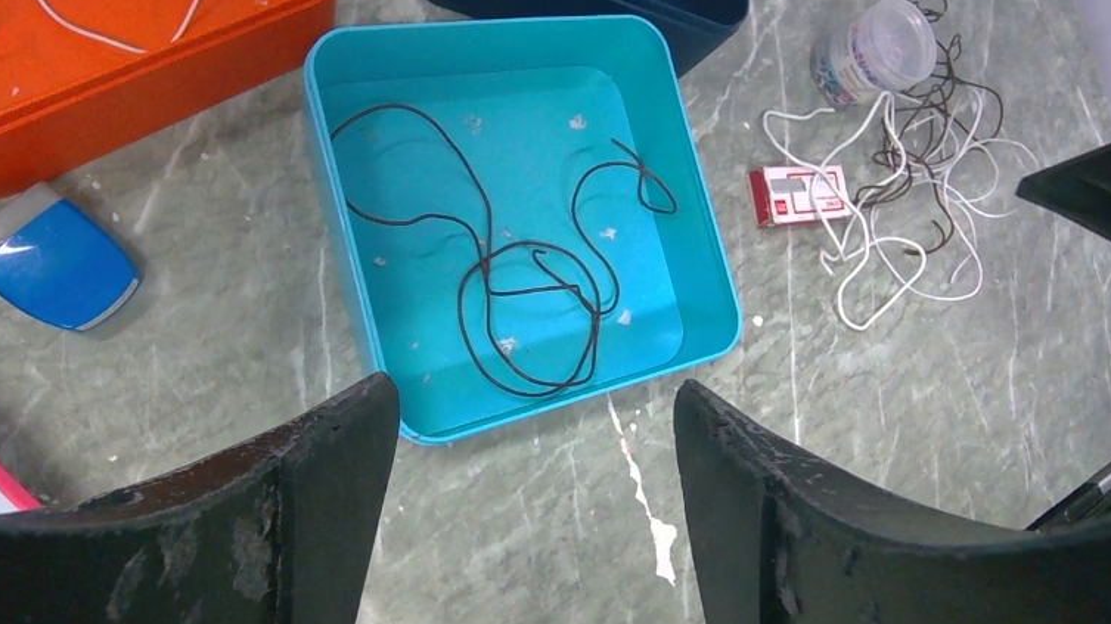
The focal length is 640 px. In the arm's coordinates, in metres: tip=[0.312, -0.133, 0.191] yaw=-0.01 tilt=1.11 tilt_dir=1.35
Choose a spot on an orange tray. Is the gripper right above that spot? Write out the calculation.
Orange tray: at (47, 96)
Going straight down, the gripper lands at: (406, 405)
Offset right in the picture ≈ -0.142 m
Offset up in the picture ≈ 0.104 m
Picture right, in the arm's axes = (cos(yaw), sin(yaw)) = (cos(-0.01), sin(-0.01)) = (1.000, -0.010)
Picture up, in the arm's axes = (-sin(yaw), cos(yaw)) = (0.010, 1.000)
Move = offset right × picture right + offset up × picture up = -0.142 × (1.000, -0.010) + 0.104 × (0.010, 1.000) = (-0.141, 0.105) m
Goal = tip + move = (0.312, -0.133) + (-0.141, 0.105) = (0.171, -0.028) m
Length of the move = √((-0.141)² + 0.105²) = 0.176 m
Lined up (within 0.02 m)? 0.176 ≥ 0.02, so no
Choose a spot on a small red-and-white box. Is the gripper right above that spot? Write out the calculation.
Small red-and-white box: at (781, 185)
Going straight down, the gripper lands at: (406, 405)
Offset right in the picture ≈ 0.226 m
Offset up in the picture ≈ 0.144 m
Picture right, in the arm's axes = (cos(yaw), sin(yaw)) = (cos(-0.01), sin(-0.01)) = (1.000, -0.010)
Picture up, in the arm's axes = (-sin(yaw), cos(yaw)) = (0.010, 1.000)
Move = offset right × picture right + offset up × picture up = 0.226 × (1.000, -0.010) + 0.144 × (0.010, 1.000) = (0.227, 0.142) m
Goal = tip + move = (0.312, -0.133) + (0.227, 0.142) = (0.539, 0.009) m
Length of the move = √(0.227² + 0.142²) = 0.268 m
Lined up (within 0.02 m)? 0.268 ≥ 0.02, so no
